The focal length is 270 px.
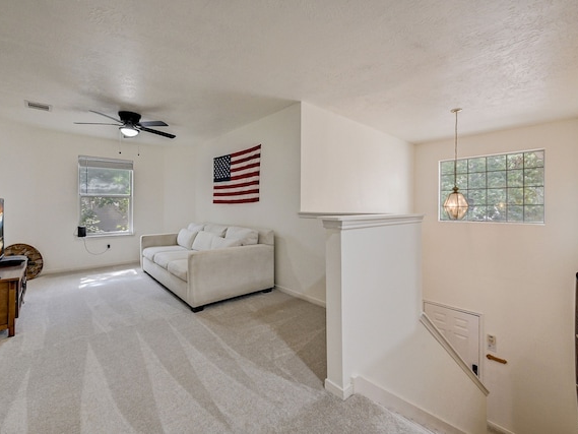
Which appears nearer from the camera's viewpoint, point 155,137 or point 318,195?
point 318,195

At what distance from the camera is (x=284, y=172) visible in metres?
3.68

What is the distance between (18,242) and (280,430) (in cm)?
528

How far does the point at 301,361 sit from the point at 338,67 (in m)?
2.63

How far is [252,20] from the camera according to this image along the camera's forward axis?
6.39ft

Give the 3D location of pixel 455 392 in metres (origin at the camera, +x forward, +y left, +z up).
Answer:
(2.75, -1.66, -1.75)

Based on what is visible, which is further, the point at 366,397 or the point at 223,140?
the point at 223,140

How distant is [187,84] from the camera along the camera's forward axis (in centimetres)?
294

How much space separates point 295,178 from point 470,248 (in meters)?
3.49

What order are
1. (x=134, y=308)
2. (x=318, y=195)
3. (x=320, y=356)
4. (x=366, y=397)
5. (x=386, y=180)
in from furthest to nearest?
(x=386, y=180), (x=318, y=195), (x=134, y=308), (x=320, y=356), (x=366, y=397)

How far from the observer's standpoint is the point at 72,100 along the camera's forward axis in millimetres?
3267

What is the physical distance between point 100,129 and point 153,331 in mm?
3758

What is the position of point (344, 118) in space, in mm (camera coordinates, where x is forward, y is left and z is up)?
(4061, -824, 1468)

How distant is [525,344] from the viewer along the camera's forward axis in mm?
4198

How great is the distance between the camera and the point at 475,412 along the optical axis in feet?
10.4

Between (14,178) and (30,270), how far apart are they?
59.3 inches

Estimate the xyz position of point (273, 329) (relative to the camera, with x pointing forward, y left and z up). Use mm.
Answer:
(2627, 151, -1089)

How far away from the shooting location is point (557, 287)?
13.1 ft

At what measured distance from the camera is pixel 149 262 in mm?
4261

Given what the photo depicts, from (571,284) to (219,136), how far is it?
5923 millimetres

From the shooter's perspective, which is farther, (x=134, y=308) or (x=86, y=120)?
(x=86, y=120)

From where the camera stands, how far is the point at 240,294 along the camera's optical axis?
134 inches

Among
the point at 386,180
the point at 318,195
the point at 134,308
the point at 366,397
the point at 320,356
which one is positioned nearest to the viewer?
the point at 366,397
